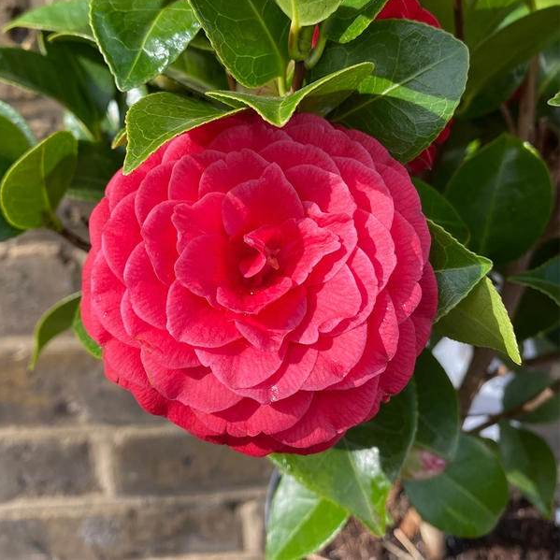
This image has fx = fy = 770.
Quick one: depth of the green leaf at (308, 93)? Approx. 20.3 cm
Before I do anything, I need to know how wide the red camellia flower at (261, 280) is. Approx. 9.6 cm
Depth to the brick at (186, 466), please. Approx. 51.7 cm
